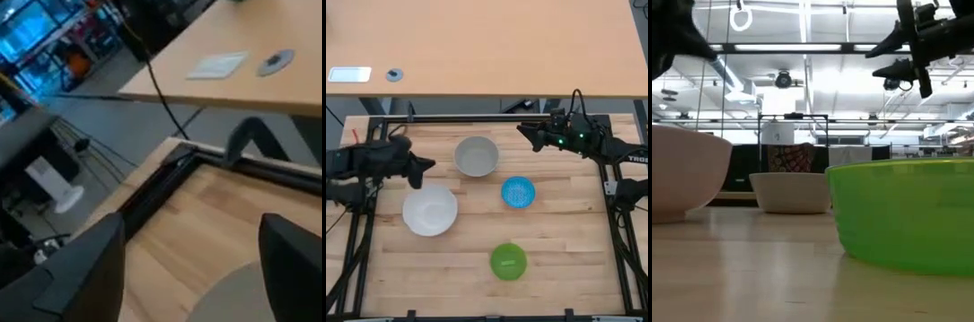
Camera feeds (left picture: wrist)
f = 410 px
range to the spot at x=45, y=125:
114 cm
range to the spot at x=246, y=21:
105 cm
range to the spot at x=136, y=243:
66 cm
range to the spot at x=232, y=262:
50 cm
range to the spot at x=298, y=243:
9 cm
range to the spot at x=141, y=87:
118 cm
